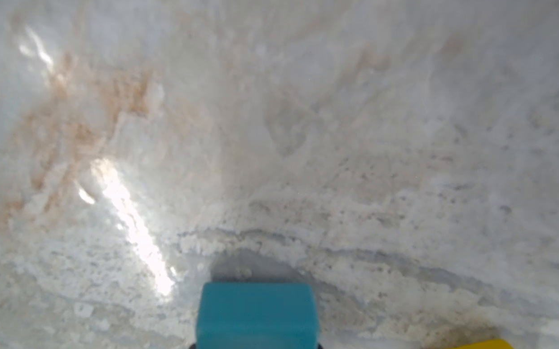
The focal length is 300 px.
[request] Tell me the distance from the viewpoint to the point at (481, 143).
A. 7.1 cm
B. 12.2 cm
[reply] A. 7.1 cm
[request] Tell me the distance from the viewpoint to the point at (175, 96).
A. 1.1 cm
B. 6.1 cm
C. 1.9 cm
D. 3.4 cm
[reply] B. 6.1 cm
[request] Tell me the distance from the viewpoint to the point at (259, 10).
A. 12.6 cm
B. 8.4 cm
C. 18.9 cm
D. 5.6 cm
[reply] D. 5.6 cm
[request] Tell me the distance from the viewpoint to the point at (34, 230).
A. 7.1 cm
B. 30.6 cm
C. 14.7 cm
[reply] A. 7.1 cm
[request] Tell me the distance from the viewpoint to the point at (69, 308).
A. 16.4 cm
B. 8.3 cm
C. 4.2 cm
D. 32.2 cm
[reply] B. 8.3 cm
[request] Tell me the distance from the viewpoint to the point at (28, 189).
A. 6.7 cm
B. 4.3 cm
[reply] A. 6.7 cm
